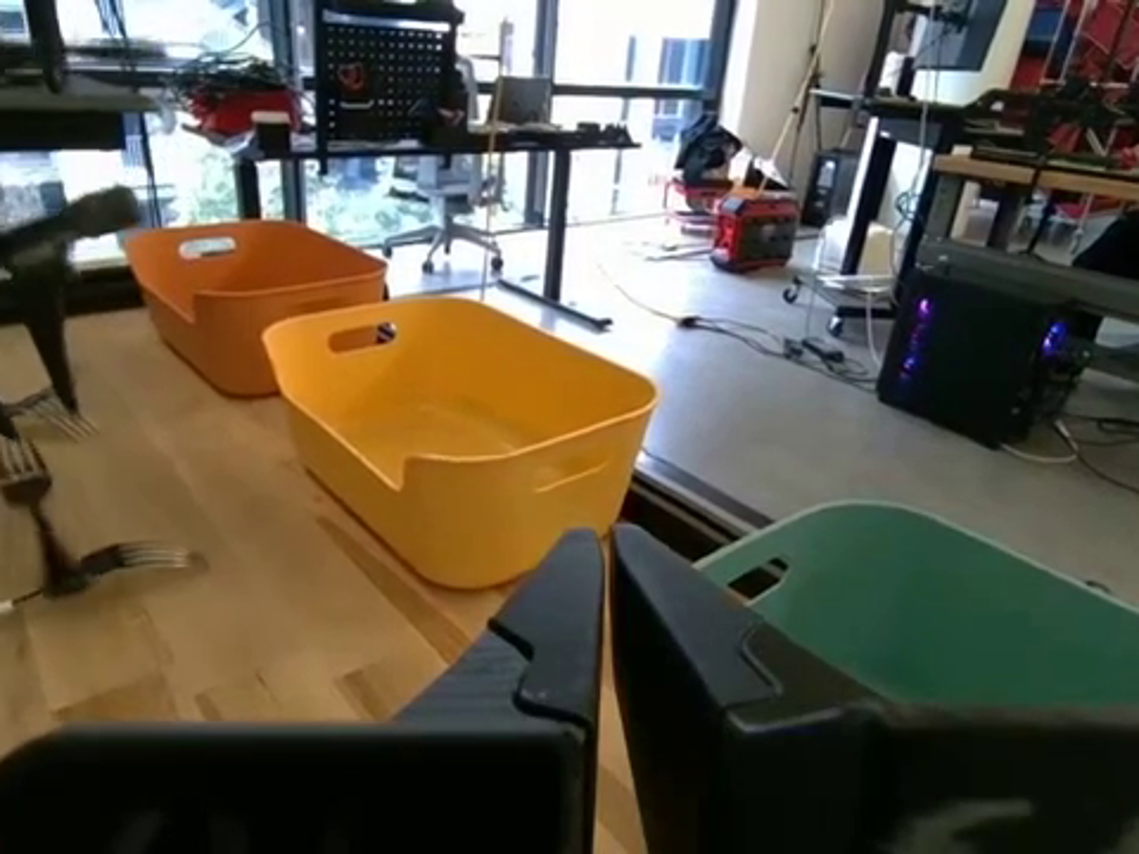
Q1. Rotate the picture 90 degrees clockwise: which edge, bottom or top, is the orange-yellow bin at pixel (202, 295) now closer to?
A1. top

Q2. Suppose the image is cut in two down the middle and only the left piece is saved. Is the part of the orange-yellow bin at pixel (202, 295) in the saved piece?
A2. yes

